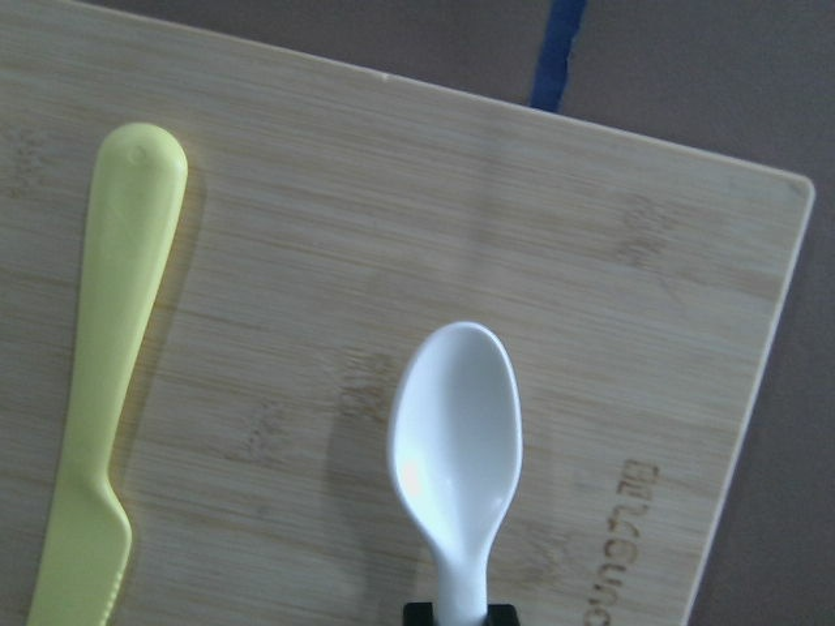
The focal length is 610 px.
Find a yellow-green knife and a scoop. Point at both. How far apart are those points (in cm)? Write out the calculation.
Yellow-green knife: pixel (111, 365), depth ≈ 16.1 cm
Scoop: pixel (457, 432), depth ≈ 15.6 cm
Gap in the image plane ≈ 9.3 cm
Depth gap = 16.1 - 15.6 = 0.5 cm
Straight-line distance = sqrt(gap in the image plane^2 + depth gap^2) = sqrt(9.3^2 + 0.5^2) = 9.3 cm
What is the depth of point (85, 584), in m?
0.168
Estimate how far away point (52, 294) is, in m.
0.164
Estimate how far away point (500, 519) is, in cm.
15.1
